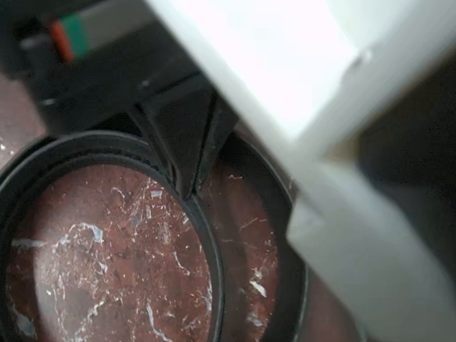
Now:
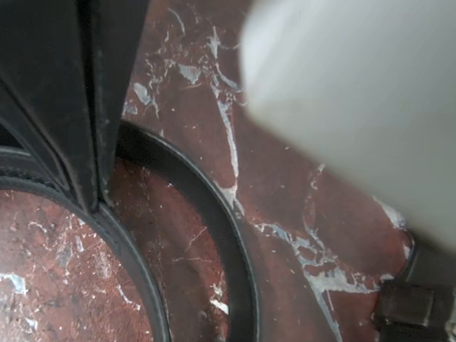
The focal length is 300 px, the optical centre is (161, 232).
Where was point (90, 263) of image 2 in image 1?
[154, 229]
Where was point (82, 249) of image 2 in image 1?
[149, 217]
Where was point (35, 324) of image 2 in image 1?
[105, 268]
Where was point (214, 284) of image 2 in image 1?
[256, 268]
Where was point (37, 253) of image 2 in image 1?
[115, 213]
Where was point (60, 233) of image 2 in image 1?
[135, 201]
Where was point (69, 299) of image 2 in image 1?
[134, 254]
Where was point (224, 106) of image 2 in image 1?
hidden
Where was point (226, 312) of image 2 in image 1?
[262, 294]
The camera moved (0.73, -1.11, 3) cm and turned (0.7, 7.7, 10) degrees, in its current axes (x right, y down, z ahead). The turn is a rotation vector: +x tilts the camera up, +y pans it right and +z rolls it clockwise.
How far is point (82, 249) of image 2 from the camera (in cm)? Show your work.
Match in image 1: (149, 217)
Lens distortion: small
With the camera's turn undone = (149, 217) rotated by (-0.7, -7.7, -10) degrees = (106, 226)
Disparity in x = 106 - 82 = 24 px
Pixels from centre = 106 - 161 = -55 px
Depth = (focal length * move right - pixels from centre * move ahead) / disparity = (300 * 0.73 - (-55) * 3) / 24 = (219 - (-165)) / 24 = 384 / 24 = 16.0 cm
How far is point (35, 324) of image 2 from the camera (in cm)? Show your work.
Match in image 1: (105, 268)
Lens distortion: small, but non-square pixels can throw off triangulation
Depth by eye ~ 14.3 cm
